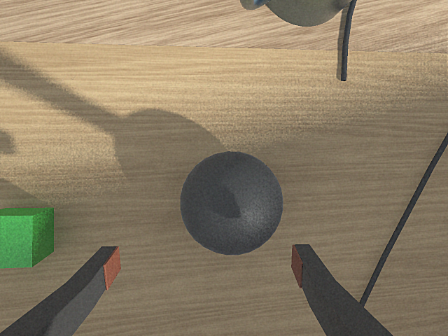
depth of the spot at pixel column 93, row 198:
21 cm.
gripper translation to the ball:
1 cm right / 2 cm up / 3 cm forward.
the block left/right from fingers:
11 cm left.
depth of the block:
18 cm.
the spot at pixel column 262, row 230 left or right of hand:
Right.
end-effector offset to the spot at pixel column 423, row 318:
18 cm right / 11 cm down / 10 cm forward.
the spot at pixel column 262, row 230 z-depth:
17 cm.
